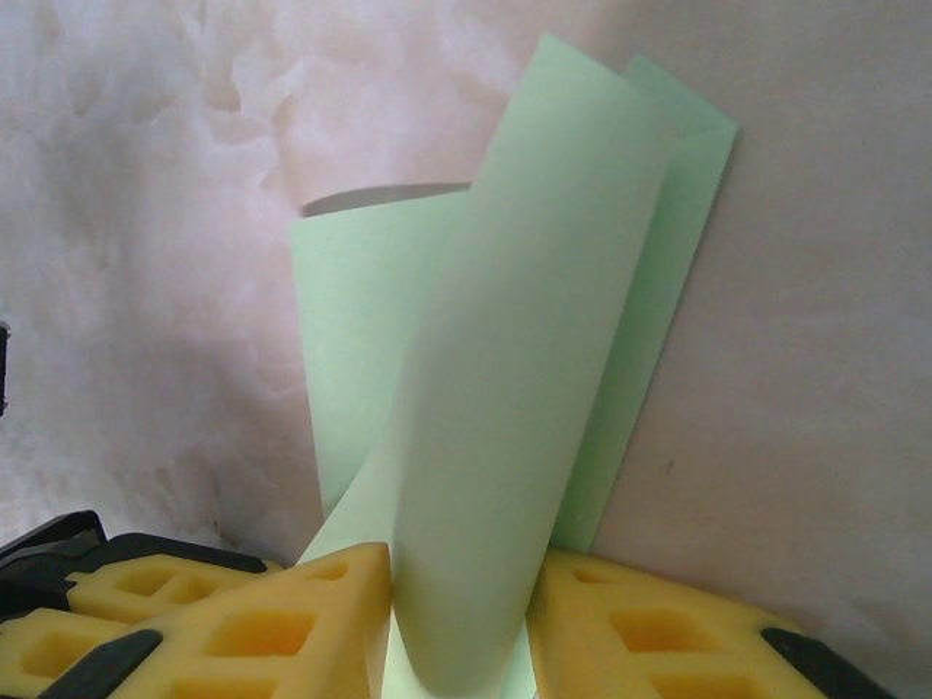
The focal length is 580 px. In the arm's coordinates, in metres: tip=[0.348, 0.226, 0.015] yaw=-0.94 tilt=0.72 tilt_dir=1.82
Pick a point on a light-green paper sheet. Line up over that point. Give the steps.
Light-green paper sheet: pixel (484, 324)
Where the gripper would land: (470, 572)
Offset right in the image ~ 0.006 m
Offset up in the image ~ 0.042 m
Image right, in the arm's axes = (cos(yaw), sin(yaw)) = (cos(-0.94), sin(-0.94)) = (0.590, -0.808)
Image up, in the arm's axes = (-sin(yaw), cos(yaw)) = (0.808, 0.590)
Move = offset right * image right + offset up * image up = 0.006 * (0.590, -0.808) + 0.042 * (0.808, 0.590) = (0.037, 0.020) m
New position = tip + move = (0.348, 0.226) + (0.037, 0.020) = (0.385, 0.246) m
Length of the move = sqrt(0.037**2 + 0.020**2) = 0.042 m
Lined up before the move (within 0.02 m)? 0.042 >= 0.02, so no
